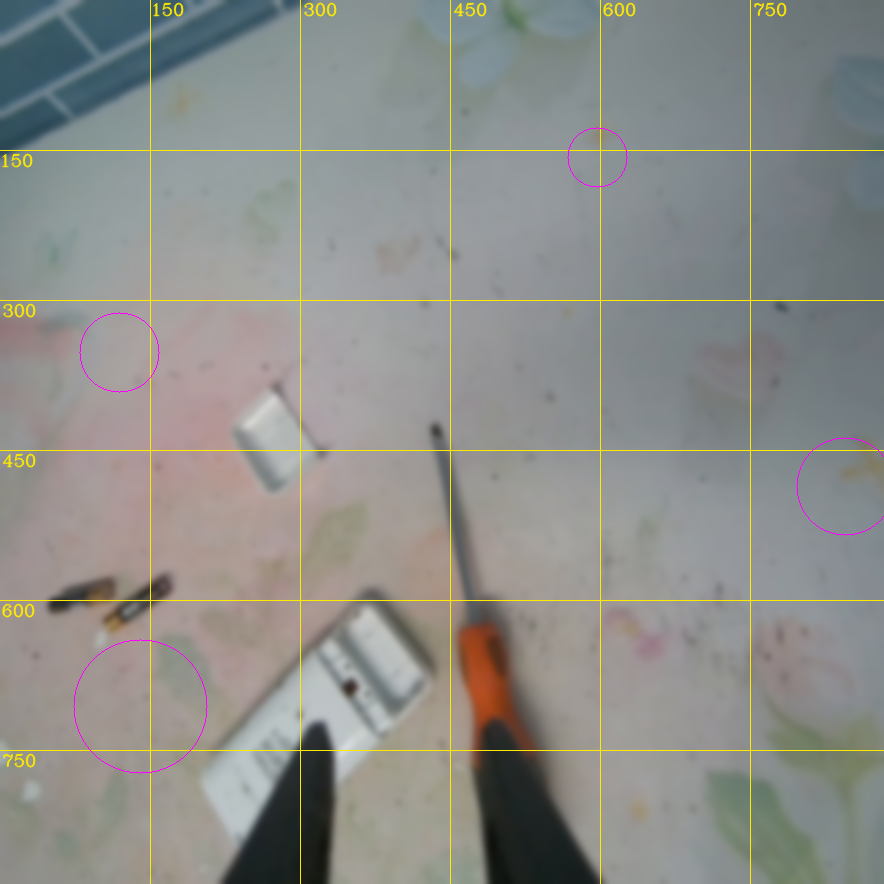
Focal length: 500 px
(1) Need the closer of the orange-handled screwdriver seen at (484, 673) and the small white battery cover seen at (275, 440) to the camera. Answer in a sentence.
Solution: The orange-handled screwdriver is closer to the camera.
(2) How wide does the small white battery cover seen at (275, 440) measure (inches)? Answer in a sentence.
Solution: I'd put it at 1.6 inches.
